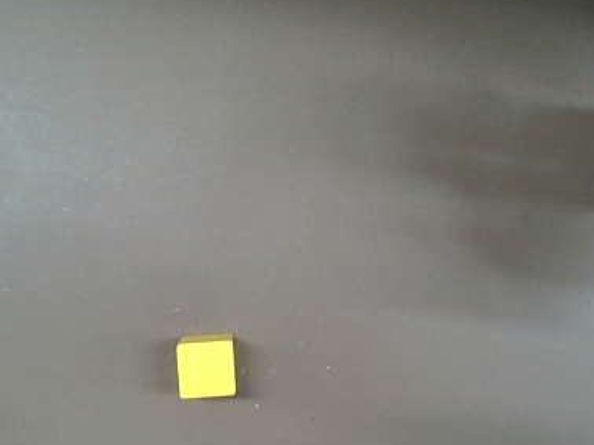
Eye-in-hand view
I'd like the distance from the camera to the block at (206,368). Close to 21.1 inches.
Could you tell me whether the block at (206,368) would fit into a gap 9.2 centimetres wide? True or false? True
